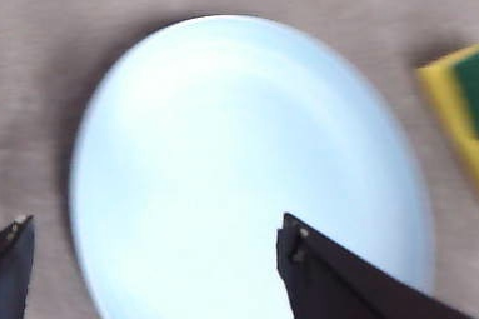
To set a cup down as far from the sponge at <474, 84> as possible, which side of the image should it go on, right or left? left
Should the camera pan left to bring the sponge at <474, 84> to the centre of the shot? no
